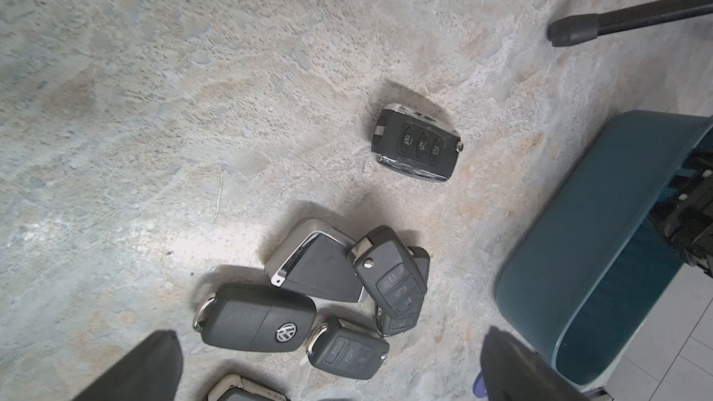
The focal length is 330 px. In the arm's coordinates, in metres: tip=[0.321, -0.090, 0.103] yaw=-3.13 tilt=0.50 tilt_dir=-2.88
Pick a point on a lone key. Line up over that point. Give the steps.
Lone key: at (417, 143)
Spot straight below the gripper: (250, 203)
Offset right in the image ≈ 0.088 m
Offset up in the image ≈ 0.024 m
Image right, in the arm's axes = (cos(yaw), sin(yaw)) = (cos(-3.13), sin(-3.13)) = (-1.000, -0.012)
Image up, in the arm's axes = (-sin(yaw), cos(yaw)) = (0.012, -1.000)
Move = offset right × image right + offset up × image up = 0.088 × (-1.000, -0.012) + 0.024 × (0.012, -1.000) = (-0.088, -0.025) m
New position = tip + move = (0.321, -0.090) + (-0.088, -0.025) = (0.233, -0.115) m
Length of the move = √((-0.088)² + (-0.025)²) = 0.091 m
Lined up before the move (within 0.02 m)? 0.091 ≥ 0.02, so no
